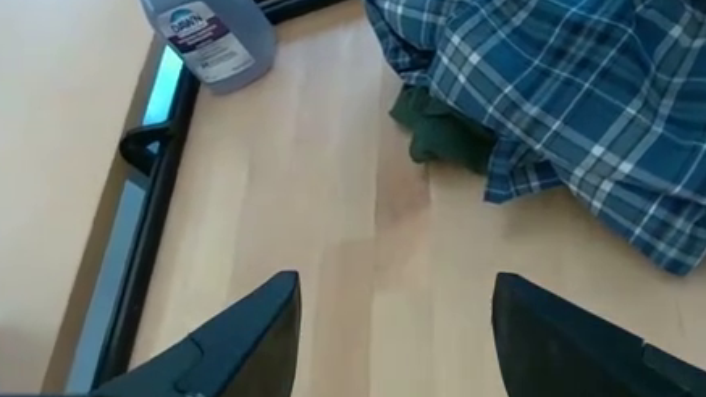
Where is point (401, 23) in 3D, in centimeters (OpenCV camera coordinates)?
(3.4, -12.5, 37.6)

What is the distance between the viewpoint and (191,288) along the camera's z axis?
0.47 meters

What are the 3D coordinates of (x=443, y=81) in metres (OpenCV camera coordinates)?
(0.057, -0.074, 0.337)

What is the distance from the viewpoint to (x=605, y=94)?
309 millimetres

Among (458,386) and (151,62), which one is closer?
(458,386)

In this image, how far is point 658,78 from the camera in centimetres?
32.3

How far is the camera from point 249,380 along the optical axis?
6.9cm

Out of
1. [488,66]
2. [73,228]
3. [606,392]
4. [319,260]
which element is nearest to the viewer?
[606,392]

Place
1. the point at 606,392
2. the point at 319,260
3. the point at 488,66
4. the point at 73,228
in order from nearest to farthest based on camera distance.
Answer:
1. the point at 606,392
2. the point at 488,66
3. the point at 319,260
4. the point at 73,228

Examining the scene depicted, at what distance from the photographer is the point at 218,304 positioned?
0.45 metres

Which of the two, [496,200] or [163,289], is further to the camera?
[163,289]

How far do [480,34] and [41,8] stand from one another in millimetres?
908

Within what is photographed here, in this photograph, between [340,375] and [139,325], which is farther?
[139,325]

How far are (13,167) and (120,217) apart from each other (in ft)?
0.77

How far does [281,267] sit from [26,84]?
0.60 meters

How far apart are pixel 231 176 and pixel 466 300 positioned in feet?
0.91

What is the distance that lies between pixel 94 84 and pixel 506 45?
1.898 ft

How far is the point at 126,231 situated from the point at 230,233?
134 millimetres

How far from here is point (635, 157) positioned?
29.9 centimetres

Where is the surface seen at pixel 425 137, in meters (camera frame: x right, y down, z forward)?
(0.058, -0.049, 0.429)

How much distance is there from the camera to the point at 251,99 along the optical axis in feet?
1.91

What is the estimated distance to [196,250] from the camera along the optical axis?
49.8 centimetres

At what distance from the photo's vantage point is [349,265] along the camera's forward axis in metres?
0.42
